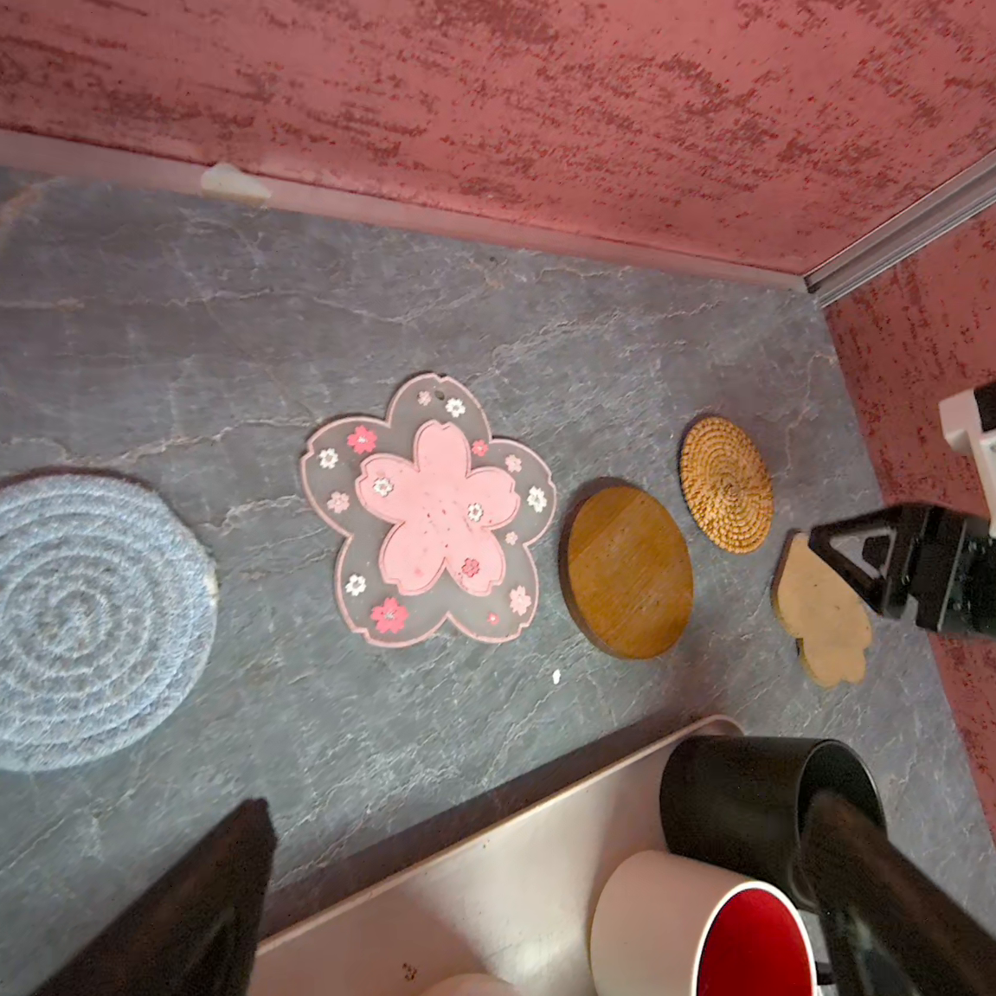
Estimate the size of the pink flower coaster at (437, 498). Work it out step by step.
Actual span ≈ 14.2 cm
Edges: (400, 388), (472, 637)
Span in pixels = √((472 − 400)² + (637 − 388)²) = 259 px
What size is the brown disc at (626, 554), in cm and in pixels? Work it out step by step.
Actual span ≈ 10.9 cm
Edges: (623, 485), (631, 659)
Span in pixels = √((631 − 623)² + (659 − 485)²) = 174 px
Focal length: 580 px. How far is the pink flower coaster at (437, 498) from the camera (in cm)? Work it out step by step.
Distance = focal length × actual span / span in pixels = 580 × 14.2 / 259 = 31.8 cm
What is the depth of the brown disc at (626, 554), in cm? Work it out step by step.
Distance = focal length × actual span / span in pixels = 580 × 10.9 / 174 = 36.3 cm
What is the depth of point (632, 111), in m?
0.375
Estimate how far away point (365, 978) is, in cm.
25.8
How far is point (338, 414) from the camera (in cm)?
32.2
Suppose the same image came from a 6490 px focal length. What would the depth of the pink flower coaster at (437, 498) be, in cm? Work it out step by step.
Distance = focal length × actual span / span in pixels = 6490 × 14.2 / 259 = 355.8 cm
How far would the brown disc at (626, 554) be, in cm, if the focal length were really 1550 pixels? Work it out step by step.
Distance = focal length × actual span / span in pixels = 1550 × 10.9 / 174 = 97.1 cm
